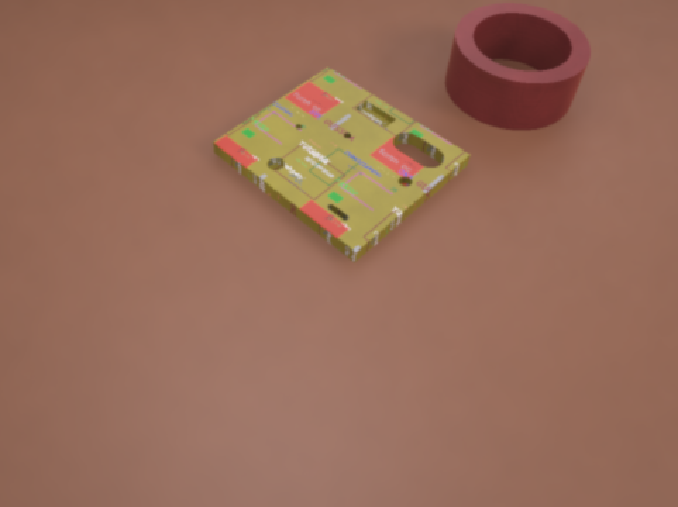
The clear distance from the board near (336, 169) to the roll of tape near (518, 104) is 0.05 meters.
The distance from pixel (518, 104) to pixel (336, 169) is 0.15 meters.
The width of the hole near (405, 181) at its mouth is 0.01 meters.
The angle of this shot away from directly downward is 36 degrees.
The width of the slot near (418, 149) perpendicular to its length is 0.02 meters.
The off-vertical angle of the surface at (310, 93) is 90 degrees.
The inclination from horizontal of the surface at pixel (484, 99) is 90 degrees.
